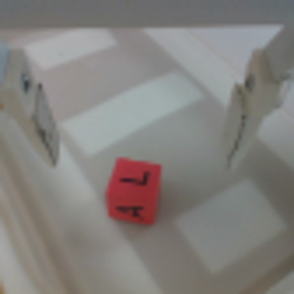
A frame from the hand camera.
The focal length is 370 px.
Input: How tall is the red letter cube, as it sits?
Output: Around 0.037 meters.
